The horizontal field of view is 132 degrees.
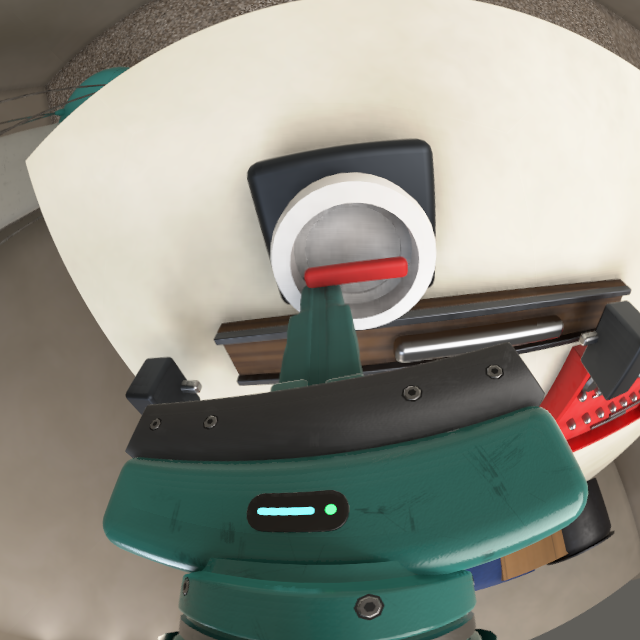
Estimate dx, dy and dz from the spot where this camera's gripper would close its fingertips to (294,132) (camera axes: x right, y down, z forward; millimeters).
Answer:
(-23, -138, 34)

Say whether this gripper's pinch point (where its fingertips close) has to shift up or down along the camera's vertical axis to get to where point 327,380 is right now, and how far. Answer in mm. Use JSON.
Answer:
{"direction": "down", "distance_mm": 31}

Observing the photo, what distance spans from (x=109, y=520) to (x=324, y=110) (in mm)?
257

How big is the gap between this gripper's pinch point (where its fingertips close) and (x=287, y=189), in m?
0.080

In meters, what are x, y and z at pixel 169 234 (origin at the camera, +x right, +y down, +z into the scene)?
(-0.153, -0.087, 0.243)

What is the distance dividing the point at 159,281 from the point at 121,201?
102 millimetres

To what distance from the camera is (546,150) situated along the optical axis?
0.164 m

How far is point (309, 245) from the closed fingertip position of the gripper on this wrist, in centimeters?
3.2

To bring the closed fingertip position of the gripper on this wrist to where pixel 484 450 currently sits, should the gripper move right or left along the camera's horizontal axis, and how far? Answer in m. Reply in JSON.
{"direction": "right", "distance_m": 0.028}

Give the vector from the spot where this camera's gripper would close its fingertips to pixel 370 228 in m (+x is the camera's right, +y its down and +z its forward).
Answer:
(0.026, -0.038, -0.005)

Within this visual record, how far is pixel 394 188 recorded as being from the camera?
0.388ft

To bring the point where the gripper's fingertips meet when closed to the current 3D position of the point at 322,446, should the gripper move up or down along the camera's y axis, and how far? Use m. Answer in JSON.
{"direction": "down", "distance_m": 0.038}

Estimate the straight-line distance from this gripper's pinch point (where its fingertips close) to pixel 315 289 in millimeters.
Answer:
13

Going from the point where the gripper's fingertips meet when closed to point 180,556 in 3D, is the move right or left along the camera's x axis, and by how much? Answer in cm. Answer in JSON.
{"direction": "left", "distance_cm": 3.0}

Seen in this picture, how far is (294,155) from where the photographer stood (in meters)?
0.159

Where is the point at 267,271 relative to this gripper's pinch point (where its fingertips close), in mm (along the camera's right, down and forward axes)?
(-54, -35, 115)

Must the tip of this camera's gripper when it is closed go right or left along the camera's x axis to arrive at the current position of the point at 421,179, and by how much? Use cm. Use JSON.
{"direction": "right", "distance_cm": 6.5}

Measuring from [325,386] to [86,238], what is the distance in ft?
1.161

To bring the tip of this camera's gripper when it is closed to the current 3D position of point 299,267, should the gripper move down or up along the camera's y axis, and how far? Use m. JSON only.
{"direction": "up", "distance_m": 0.018}

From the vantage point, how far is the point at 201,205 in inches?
8.89
